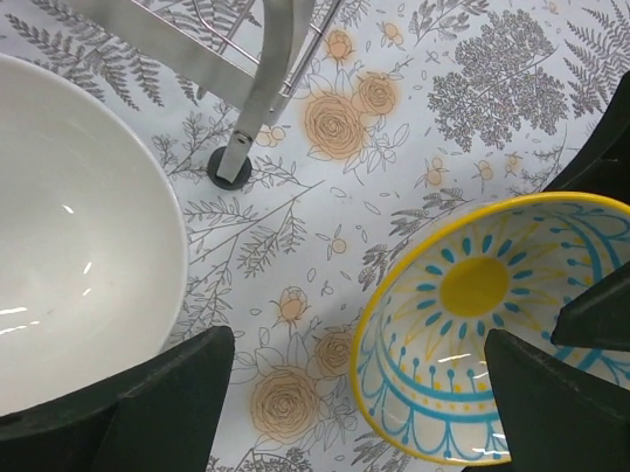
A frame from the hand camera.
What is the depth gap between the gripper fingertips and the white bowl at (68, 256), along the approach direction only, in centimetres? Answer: ~5 cm
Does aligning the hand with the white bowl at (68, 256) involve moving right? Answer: no
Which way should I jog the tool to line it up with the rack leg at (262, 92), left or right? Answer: left
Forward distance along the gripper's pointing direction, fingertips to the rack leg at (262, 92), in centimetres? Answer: ~7 cm
